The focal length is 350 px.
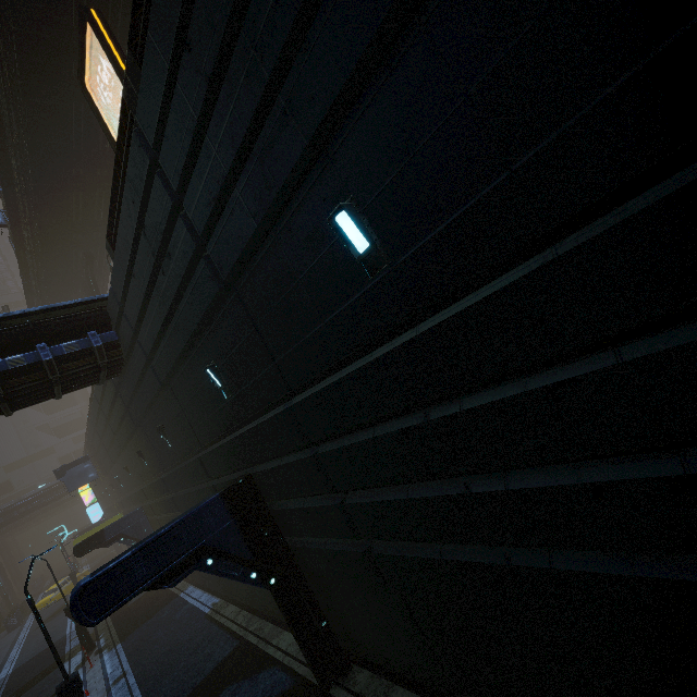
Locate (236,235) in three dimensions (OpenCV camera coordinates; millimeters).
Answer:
(-1755, -1773, 5480)

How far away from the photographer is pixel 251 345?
672 cm

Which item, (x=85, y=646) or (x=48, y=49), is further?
(x=85, y=646)

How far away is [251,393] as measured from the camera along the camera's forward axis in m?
7.37

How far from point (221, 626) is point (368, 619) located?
8.96 metres

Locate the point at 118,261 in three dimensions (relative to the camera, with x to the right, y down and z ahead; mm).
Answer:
(-6367, -2393, 9633)

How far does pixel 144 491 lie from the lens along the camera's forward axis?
19.0m

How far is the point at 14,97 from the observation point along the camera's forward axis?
14992mm

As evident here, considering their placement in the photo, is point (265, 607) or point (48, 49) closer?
point (265, 607)

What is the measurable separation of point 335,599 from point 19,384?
10.9 metres

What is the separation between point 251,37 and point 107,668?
72.6 feet

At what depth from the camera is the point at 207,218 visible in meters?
5.88

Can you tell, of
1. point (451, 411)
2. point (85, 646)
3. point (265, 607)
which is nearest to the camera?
point (451, 411)

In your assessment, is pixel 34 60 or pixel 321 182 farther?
pixel 34 60

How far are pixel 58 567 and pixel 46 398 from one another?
90561 mm

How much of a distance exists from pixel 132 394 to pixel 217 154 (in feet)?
38.6

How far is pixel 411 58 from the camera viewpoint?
3.15 m

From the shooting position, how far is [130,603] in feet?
70.9

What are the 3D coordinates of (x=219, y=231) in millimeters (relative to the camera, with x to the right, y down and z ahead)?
(-2137, -1938, 5770)

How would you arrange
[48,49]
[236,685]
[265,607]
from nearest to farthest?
[236,685]
[265,607]
[48,49]

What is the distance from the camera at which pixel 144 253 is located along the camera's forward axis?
820 centimetres

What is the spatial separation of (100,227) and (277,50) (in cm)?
2686

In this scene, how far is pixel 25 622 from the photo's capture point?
34.3m
